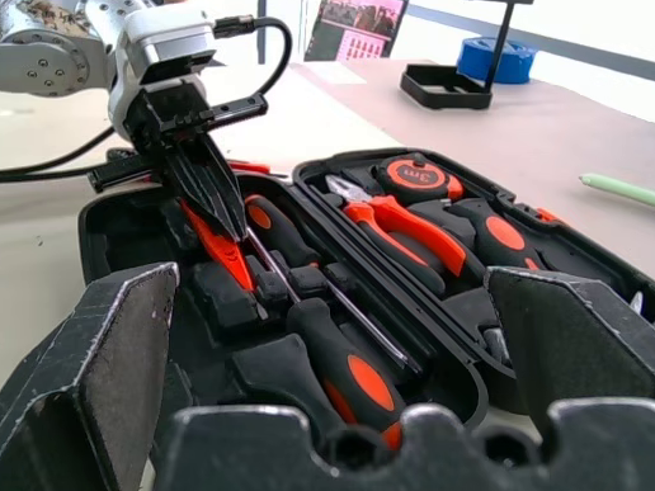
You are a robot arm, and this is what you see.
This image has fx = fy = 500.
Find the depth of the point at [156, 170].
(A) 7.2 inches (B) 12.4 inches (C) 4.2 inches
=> (B) 12.4 inches
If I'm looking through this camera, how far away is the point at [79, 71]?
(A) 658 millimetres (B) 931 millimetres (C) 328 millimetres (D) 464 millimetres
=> (C) 328 millimetres
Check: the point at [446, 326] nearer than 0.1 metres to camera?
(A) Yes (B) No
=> (B) No
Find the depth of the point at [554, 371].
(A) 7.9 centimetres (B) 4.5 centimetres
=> (A) 7.9 centimetres
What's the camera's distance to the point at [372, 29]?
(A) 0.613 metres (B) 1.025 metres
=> (B) 1.025 metres
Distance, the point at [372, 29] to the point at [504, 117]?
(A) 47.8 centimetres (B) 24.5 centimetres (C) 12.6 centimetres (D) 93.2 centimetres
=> (A) 47.8 centimetres
